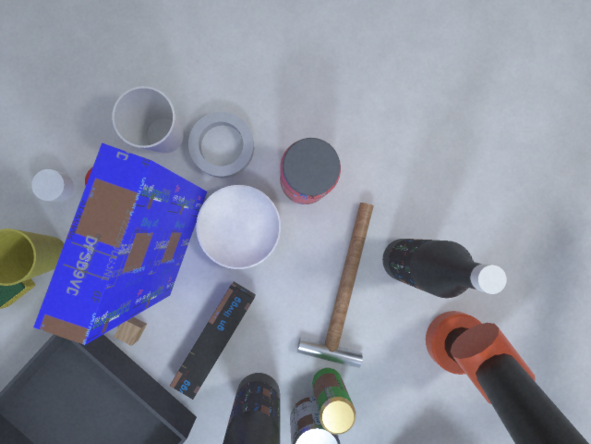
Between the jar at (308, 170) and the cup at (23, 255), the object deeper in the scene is the cup.
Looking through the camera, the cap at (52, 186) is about 66.8cm away.
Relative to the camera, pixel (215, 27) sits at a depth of 71.8cm.
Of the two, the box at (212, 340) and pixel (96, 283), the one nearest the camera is pixel (96, 283).
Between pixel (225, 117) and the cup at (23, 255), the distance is 40.6cm.
